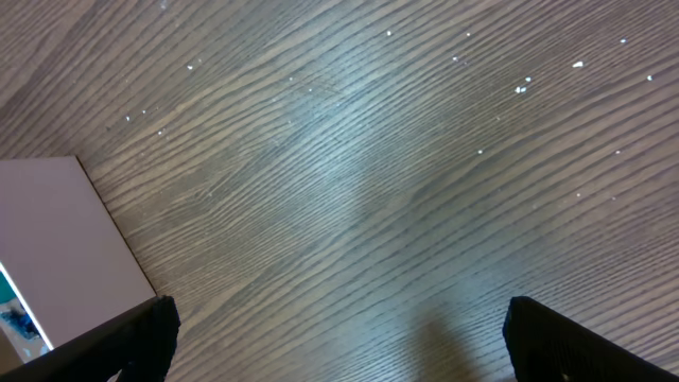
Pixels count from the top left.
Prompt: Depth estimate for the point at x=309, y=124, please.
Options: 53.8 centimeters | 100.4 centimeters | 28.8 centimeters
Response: 28.8 centimeters

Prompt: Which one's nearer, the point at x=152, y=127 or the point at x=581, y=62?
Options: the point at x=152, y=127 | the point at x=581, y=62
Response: the point at x=581, y=62

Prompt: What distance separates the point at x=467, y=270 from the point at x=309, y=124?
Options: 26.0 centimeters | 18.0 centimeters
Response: 18.0 centimeters

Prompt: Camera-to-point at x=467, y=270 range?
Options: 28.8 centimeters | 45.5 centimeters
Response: 28.8 centimeters

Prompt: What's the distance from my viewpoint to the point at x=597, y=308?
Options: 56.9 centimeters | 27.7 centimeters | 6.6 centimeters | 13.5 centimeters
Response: 27.7 centimeters

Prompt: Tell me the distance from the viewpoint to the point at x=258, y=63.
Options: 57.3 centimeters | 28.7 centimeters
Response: 28.7 centimeters

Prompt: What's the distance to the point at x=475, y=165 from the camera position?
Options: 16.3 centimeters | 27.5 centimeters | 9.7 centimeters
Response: 27.5 centimeters

